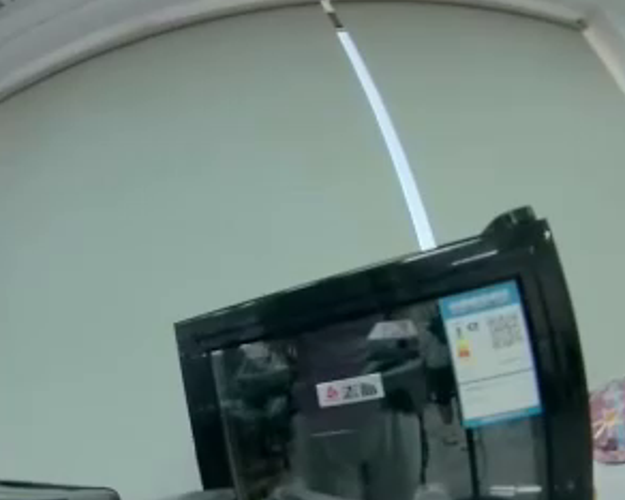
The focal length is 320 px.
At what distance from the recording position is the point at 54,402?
783 mm

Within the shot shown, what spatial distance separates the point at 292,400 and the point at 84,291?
98.8 cm

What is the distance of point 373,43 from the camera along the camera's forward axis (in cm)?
139.3

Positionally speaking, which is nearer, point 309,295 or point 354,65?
point 309,295

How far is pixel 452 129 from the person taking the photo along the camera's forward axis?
1.262 meters

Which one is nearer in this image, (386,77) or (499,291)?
(499,291)

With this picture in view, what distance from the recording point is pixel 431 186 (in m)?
1.161

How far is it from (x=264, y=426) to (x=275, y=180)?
93.3cm

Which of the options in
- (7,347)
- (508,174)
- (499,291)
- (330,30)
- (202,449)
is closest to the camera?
(499,291)

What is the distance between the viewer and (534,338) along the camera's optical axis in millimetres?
238

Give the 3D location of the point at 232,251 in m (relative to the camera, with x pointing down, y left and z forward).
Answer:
(-0.001, 0.254, 1.018)

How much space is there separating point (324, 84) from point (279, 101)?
19.8 cm

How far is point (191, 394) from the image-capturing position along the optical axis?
305mm

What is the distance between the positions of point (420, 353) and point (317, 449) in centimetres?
12.8

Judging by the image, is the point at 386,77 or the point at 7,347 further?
the point at 386,77

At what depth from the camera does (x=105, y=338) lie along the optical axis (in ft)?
2.884

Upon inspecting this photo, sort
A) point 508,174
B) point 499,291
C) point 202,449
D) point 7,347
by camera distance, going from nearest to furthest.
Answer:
point 499,291
point 202,449
point 7,347
point 508,174

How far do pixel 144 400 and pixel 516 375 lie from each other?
0.975 meters

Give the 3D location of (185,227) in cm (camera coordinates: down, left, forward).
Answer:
(-8.6, 41.6, 103.0)

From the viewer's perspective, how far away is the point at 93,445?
756mm

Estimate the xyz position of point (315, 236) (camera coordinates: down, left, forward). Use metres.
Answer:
(-0.045, -0.011, 1.060)

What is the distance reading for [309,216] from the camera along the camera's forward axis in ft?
3.545

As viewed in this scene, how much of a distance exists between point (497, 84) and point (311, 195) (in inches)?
42.02
